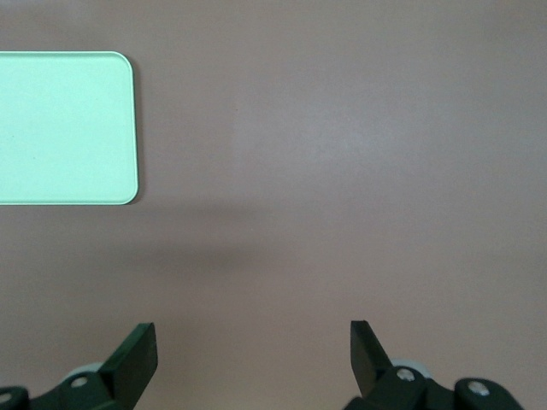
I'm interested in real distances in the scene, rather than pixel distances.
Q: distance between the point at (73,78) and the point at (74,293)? About 0.396 m
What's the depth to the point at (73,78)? About 0.574 m
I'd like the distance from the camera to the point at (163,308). About 0.626 m
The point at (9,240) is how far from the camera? About 0.614 m
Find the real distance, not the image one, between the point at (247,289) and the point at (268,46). About 0.437 m
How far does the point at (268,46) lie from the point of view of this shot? About 0.566 m
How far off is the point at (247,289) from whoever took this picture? About 0.619 m
